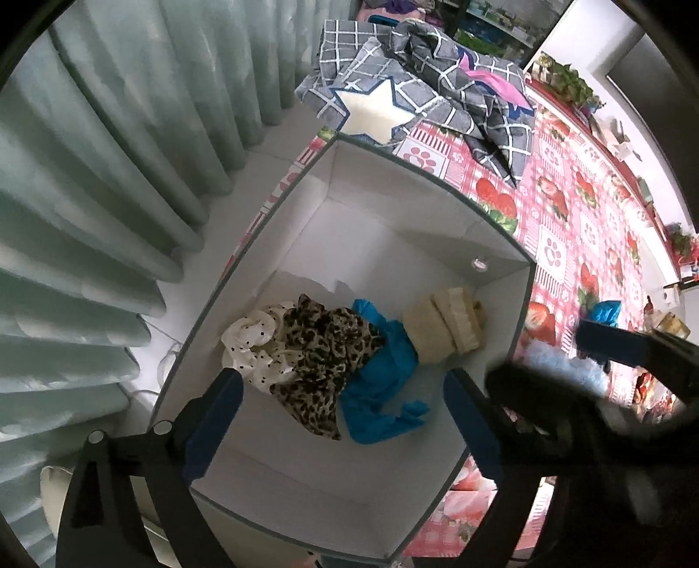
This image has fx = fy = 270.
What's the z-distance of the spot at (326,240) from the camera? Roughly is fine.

26 centimeters.

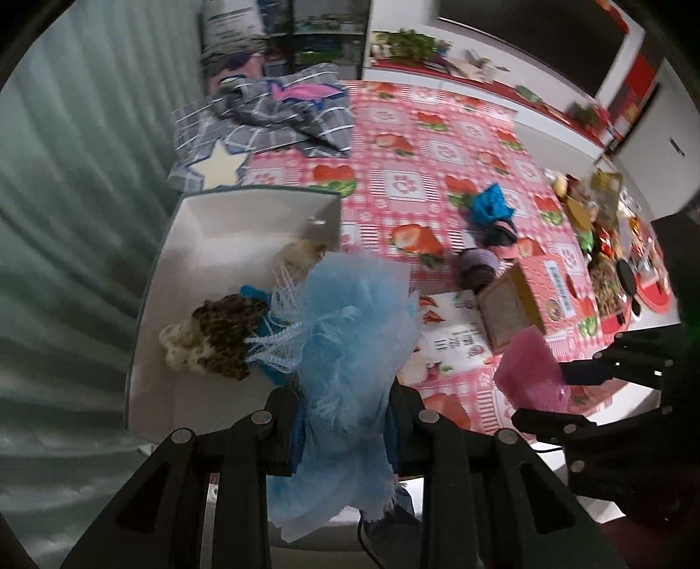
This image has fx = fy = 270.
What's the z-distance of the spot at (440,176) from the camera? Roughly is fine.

45 centimeters.

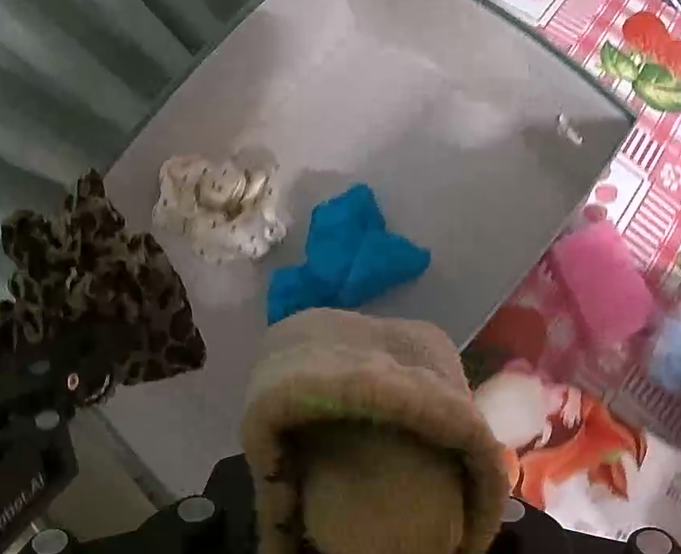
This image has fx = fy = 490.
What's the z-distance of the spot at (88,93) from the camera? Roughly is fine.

64 centimeters.

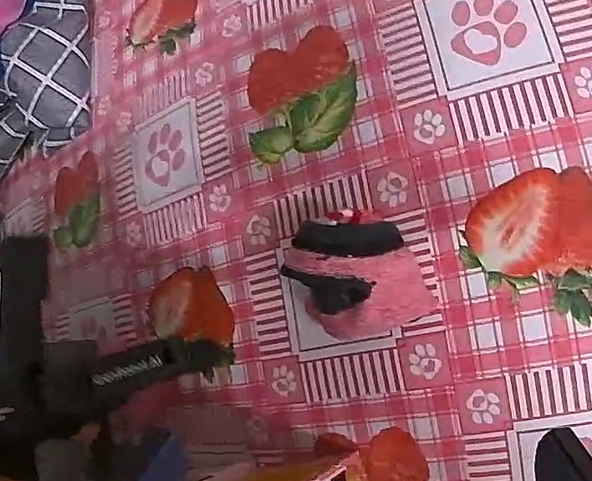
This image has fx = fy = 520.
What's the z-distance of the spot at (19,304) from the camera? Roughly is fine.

22 centimeters.

